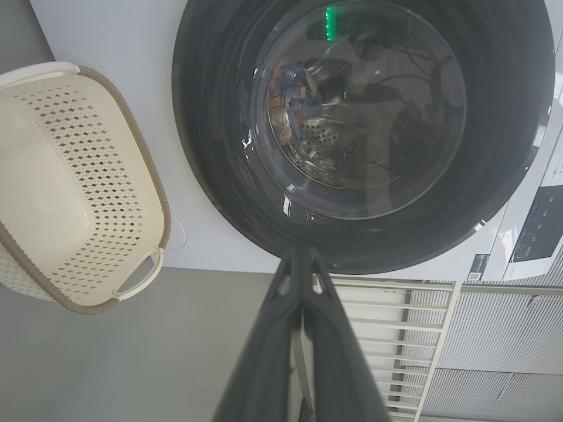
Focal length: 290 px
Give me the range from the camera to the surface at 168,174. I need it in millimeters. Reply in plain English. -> I'd say 486 millimetres.
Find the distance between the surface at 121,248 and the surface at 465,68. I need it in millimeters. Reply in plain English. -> I'd say 540 millimetres.
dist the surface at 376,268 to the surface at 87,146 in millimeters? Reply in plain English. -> About 469 millimetres apart.
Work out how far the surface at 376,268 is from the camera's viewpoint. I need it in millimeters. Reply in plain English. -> The depth is 427 millimetres.
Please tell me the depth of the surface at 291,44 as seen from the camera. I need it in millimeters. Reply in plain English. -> Its depth is about 360 millimetres.
